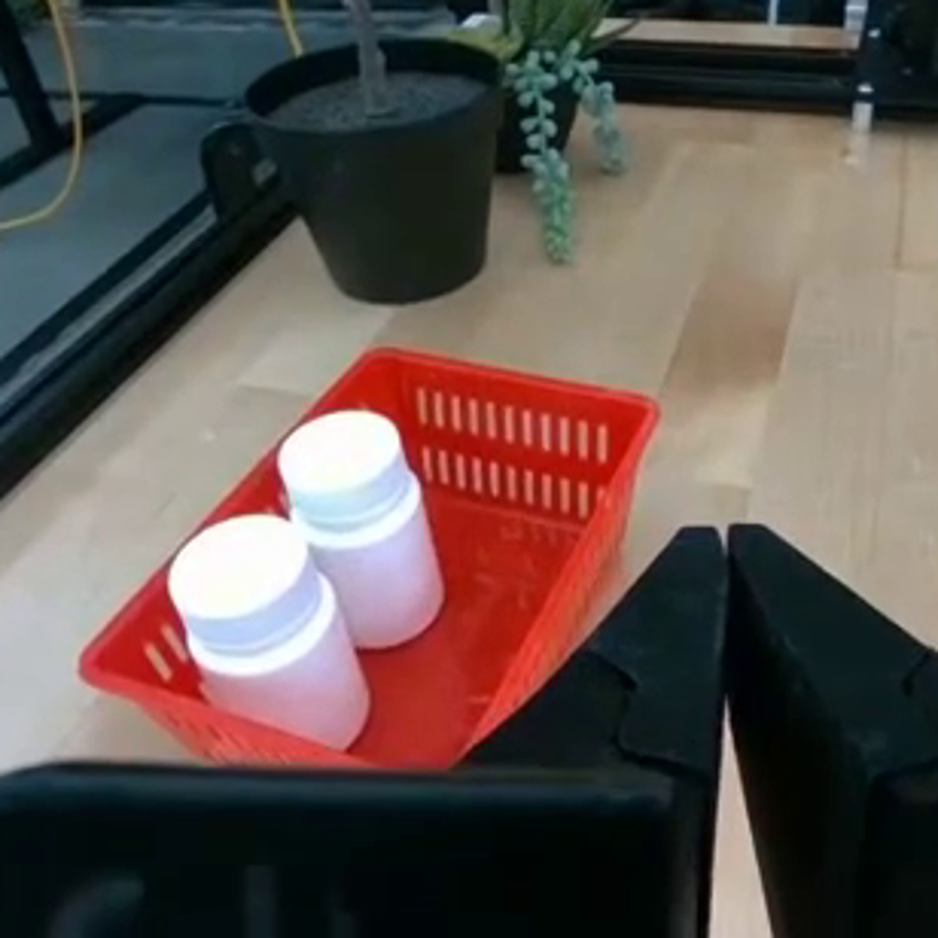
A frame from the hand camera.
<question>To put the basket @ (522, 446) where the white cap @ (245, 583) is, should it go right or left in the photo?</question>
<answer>Left</answer>
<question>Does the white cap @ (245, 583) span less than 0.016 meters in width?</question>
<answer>No</answer>
